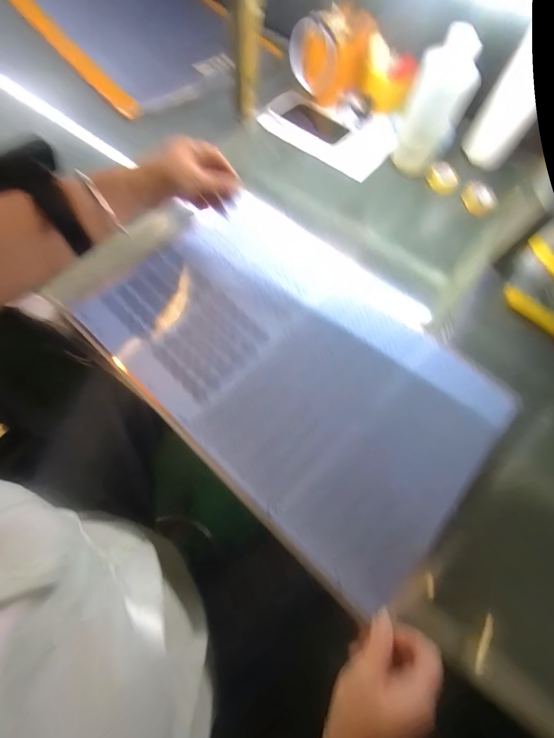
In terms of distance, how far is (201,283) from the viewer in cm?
42.0

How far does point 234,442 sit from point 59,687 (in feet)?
0.74

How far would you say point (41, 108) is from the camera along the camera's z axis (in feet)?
2.97

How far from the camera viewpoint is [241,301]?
0.41m

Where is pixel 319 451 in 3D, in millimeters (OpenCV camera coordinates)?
(48, 94, 360)

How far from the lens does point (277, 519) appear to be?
337mm

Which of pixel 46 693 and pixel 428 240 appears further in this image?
pixel 428 240

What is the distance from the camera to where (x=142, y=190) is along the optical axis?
381 mm

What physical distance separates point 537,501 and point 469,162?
718 mm

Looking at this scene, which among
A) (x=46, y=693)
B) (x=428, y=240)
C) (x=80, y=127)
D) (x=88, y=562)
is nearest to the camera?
(x=46, y=693)

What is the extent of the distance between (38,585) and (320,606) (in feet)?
1.44

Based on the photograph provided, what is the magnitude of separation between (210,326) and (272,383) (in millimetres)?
109

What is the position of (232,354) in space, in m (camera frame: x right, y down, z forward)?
(-0.056, -0.018, 0.398)

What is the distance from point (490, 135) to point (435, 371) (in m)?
0.47

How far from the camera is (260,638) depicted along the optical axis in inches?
18.73

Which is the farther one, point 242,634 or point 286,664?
point 242,634

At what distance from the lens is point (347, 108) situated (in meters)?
0.58

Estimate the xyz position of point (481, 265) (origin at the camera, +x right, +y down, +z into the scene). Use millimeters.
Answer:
(313, -158, 485)

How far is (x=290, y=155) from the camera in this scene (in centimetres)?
57.1

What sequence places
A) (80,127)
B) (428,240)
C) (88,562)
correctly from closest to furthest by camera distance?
(88,562), (428,240), (80,127)

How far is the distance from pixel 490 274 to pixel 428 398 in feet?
0.83

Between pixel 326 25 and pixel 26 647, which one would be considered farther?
pixel 326 25

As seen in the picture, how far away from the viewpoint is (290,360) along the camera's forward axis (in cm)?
39.4
